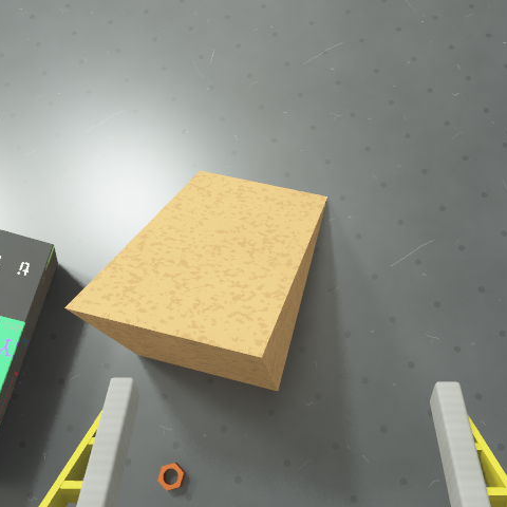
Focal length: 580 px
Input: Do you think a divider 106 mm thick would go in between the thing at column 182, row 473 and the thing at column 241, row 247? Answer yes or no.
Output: No
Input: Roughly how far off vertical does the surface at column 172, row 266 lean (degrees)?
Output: 50
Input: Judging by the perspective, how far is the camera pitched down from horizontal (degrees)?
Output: 68
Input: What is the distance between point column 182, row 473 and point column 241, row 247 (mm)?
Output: 128
